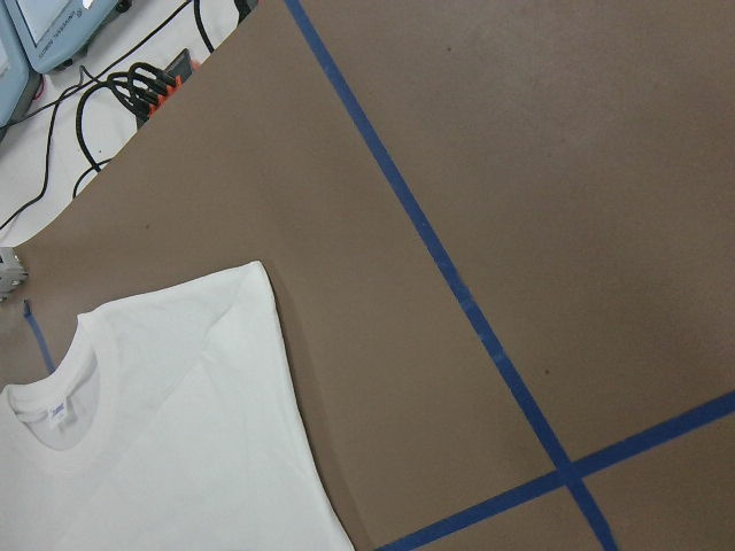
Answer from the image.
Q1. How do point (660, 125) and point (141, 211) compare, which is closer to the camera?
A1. point (660, 125)

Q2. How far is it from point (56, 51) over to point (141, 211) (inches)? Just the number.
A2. 12.9

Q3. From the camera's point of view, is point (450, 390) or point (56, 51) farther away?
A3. point (56, 51)

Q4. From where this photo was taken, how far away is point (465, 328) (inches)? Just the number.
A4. 13.5

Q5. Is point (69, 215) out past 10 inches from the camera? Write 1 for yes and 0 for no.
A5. 1

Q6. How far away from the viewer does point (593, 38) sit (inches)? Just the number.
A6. 12.3

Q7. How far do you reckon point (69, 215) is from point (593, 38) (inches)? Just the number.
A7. 18.8

